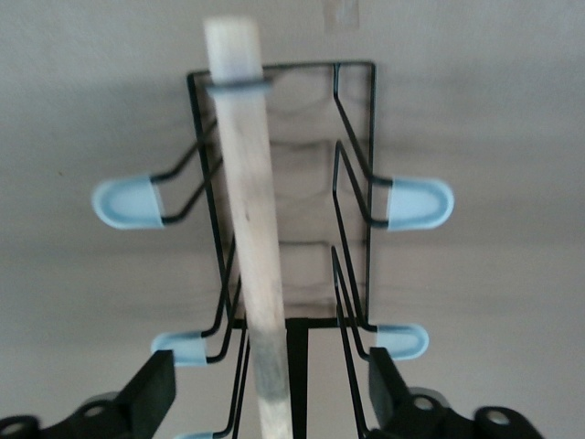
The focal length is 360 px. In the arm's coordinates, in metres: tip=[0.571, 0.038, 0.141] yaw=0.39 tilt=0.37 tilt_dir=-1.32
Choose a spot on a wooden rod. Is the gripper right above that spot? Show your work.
Wooden rod: pixel (249, 229)
Going straight down, the gripper lands at: (273, 357)
Error right in the picture: about -0.002 m
Error up in the picture: about 0.077 m
Picture right, in the arm's axes = (cos(yaw), sin(yaw)) = (cos(0.39), sin(0.39)) = (0.925, 0.380)
Picture up, in the arm's axes = (-sin(yaw), cos(yaw)) = (-0.380, 0.925)
Move = error right * picture right + error up * picture up = -0.002 * (0.925, 0.380) + 0.077 * (-0.380, 0.925) = (-0.031, 0.070) m
New position = tip + move = (0.571, 0.038) + (-0.031, 0.070) = (0.540, 0.108) m
Distance to move = sqrt((-0.031)^2 + 0.070^2) = 0.077 m
Lined up (within 0.02 m)? 0.077 >= 0.02, so no
